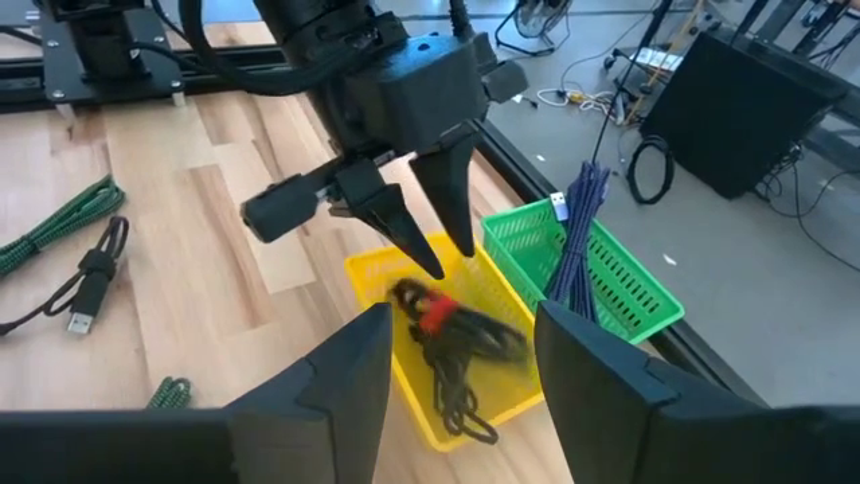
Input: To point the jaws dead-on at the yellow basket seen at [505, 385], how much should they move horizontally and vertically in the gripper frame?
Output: right: 5.0 centimeters, then down: 16.4 centimeters
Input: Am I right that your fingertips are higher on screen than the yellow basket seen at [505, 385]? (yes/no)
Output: yes
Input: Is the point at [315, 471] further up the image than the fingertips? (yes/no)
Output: no
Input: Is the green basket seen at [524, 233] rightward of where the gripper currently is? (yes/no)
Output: yes
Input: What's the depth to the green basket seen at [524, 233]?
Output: 42.6 centimeters
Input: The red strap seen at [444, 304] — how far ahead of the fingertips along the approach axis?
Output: 19.0 centimeters
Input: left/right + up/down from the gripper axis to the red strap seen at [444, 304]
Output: right: 0.2 centimeters, then down: 9.9 centimeters
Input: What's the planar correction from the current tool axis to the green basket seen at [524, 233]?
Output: right: 8.5 centimeters, then down: 8.4 centimeters
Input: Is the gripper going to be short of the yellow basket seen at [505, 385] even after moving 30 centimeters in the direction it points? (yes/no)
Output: no
